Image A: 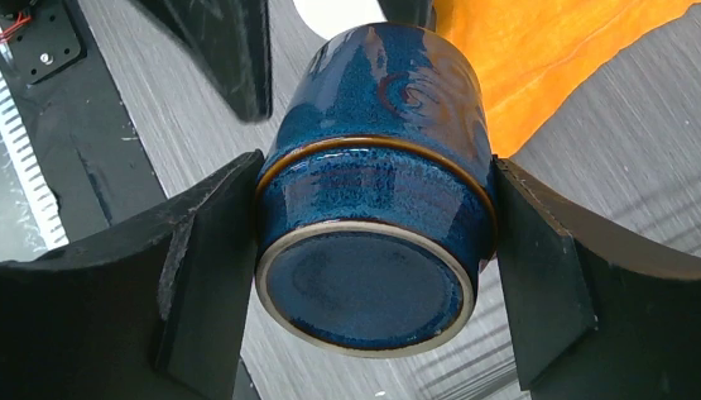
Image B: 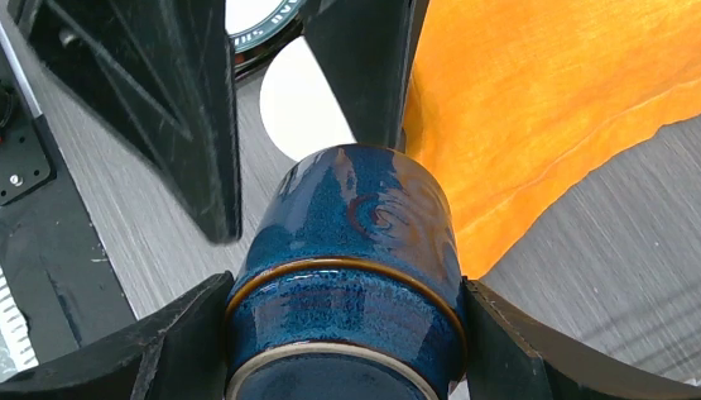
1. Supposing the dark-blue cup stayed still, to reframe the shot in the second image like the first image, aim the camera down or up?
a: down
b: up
a
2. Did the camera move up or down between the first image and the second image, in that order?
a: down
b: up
b
